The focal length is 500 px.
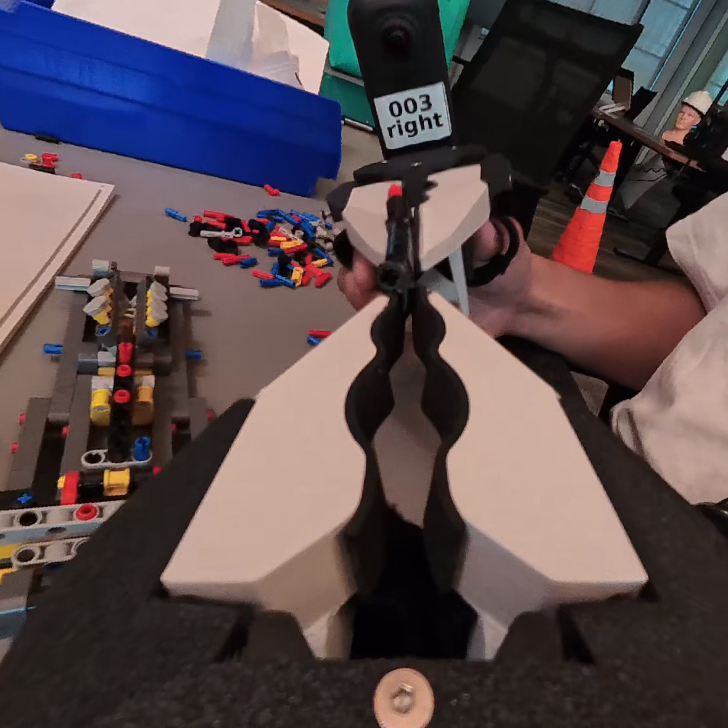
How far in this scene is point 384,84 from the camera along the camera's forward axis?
263mm

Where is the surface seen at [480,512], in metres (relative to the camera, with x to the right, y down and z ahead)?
(0.018, 0.022, 0.073)

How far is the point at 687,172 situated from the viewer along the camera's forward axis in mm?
2873

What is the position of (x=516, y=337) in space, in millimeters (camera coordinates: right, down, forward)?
(127, -21, 392)

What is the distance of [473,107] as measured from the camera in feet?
4.343

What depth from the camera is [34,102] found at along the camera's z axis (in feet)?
1.436

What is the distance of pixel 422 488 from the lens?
265 mm

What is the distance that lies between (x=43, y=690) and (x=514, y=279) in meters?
0.270

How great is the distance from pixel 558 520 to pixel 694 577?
0.060 feet

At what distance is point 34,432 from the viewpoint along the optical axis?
22.0 centimetres

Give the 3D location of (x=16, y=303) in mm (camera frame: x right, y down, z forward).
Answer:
(-183, -33, 288)

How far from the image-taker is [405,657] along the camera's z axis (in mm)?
201

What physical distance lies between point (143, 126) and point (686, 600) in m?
0.523

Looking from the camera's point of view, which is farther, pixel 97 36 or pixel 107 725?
pixel 97 36

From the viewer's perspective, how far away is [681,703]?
0.165 feet

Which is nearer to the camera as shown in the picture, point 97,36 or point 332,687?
point 332,687

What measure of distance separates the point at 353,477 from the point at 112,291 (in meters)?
0.233

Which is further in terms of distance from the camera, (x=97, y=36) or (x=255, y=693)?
(x=97, y=36)

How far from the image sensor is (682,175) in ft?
9.828

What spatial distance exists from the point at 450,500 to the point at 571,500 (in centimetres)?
1.9

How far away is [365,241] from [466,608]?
6.41 inches
